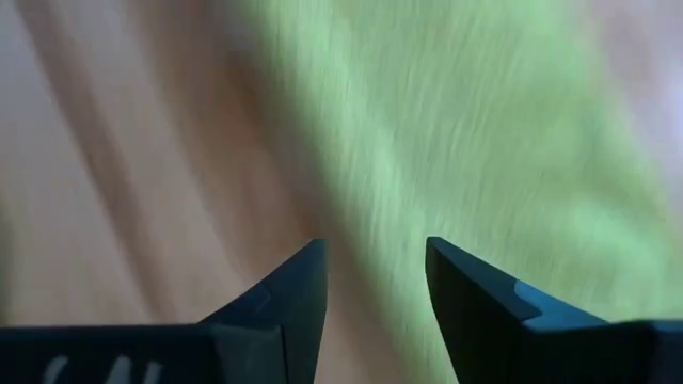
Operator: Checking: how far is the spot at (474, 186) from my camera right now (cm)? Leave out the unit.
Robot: 17.1
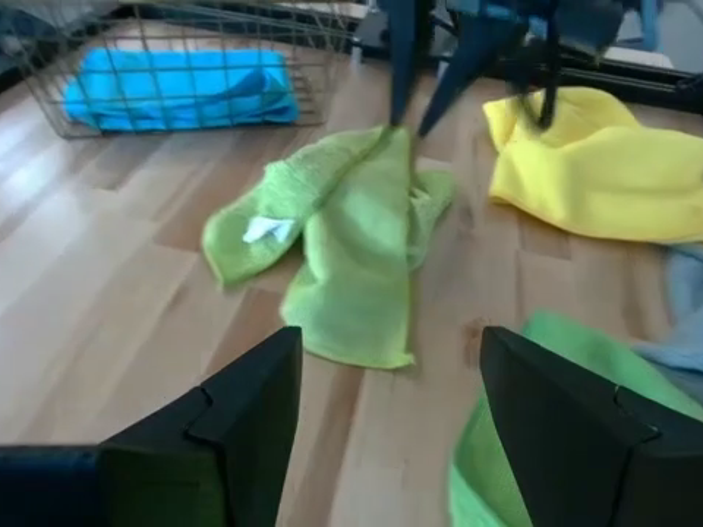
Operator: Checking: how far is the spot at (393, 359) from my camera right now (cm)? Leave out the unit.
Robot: 28.3
